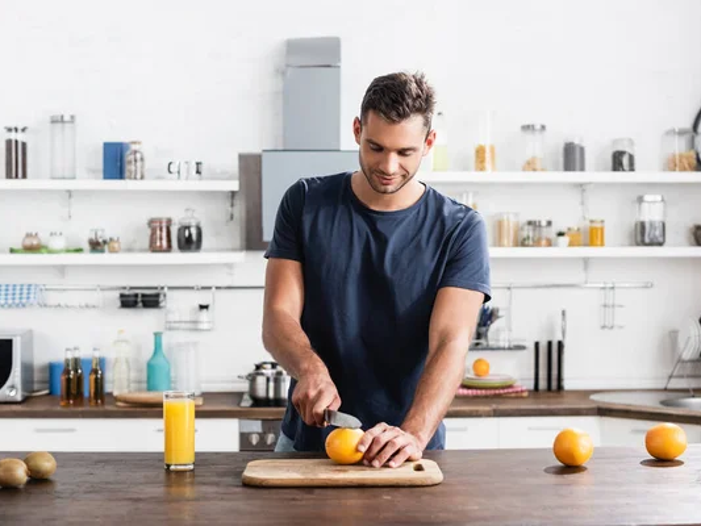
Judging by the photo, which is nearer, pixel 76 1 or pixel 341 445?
pixel 341 445

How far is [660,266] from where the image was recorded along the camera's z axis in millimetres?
5247

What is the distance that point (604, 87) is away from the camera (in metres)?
5.20

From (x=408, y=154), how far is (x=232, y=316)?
8.84ft

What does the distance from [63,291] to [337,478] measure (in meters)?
3.13

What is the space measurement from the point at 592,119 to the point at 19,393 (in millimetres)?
2984

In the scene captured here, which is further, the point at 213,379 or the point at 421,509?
the point at 213,379

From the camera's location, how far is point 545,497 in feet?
7.03

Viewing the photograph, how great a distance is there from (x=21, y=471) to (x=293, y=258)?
0.91 metres

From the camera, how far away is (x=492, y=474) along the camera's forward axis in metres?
2.36

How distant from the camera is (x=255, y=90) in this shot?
504 centimetres

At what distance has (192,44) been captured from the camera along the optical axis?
503cm

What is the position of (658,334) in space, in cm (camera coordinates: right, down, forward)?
(152, 35, 524)

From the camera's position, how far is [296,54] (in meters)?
4.86

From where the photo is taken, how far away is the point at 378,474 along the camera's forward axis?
7.33 ft

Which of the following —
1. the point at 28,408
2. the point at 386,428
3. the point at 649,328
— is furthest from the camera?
the point at 649,328

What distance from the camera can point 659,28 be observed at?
521cm

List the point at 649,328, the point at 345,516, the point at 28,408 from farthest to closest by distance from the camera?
the point at 649,328
the point at 28,408
the point at 345,516

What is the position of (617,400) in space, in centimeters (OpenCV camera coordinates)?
(118, 61, 470)

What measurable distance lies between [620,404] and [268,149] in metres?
1.99

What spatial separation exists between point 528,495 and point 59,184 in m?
3.18

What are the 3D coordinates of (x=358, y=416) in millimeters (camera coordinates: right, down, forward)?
(20, 397, 2739)
